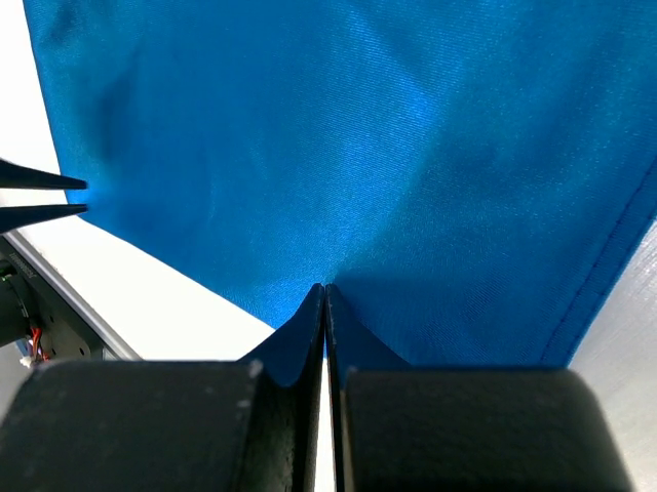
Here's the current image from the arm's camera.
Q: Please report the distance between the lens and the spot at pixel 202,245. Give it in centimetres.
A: The spot at pixel 202,245 sits about 18.9 centimetres away.
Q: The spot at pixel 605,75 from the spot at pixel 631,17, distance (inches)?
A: About 0.4 inches.
